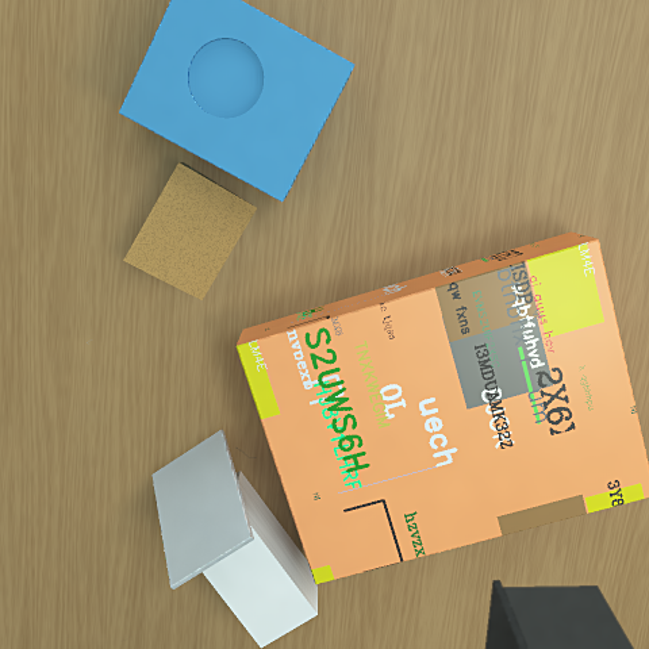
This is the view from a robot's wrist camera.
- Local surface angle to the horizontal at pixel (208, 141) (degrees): 0°
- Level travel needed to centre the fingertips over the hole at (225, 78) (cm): 10.3 cm
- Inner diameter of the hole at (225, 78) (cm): 3.8 cm
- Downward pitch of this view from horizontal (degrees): 78°
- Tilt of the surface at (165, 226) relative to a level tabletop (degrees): 19°
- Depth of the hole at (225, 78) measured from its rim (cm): 0.3 cm
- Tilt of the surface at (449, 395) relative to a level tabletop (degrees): 0°
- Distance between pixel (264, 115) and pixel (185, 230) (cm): 9.5 cm
